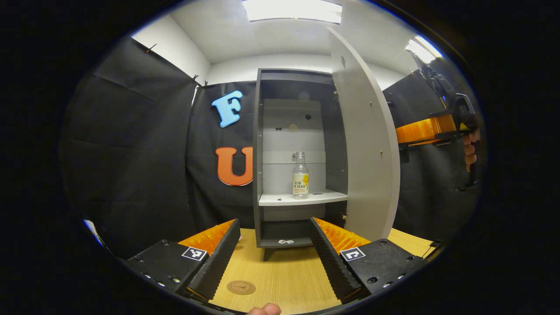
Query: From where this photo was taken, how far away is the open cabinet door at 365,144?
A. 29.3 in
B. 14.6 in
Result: B.
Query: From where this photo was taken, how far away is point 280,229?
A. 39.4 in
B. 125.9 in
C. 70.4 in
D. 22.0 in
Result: D.
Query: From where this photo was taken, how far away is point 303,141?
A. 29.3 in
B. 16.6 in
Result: A.
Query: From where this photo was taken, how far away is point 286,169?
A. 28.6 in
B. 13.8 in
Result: A.
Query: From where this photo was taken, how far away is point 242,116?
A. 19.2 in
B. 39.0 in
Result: B.
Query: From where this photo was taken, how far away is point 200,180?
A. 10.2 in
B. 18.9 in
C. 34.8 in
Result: C.
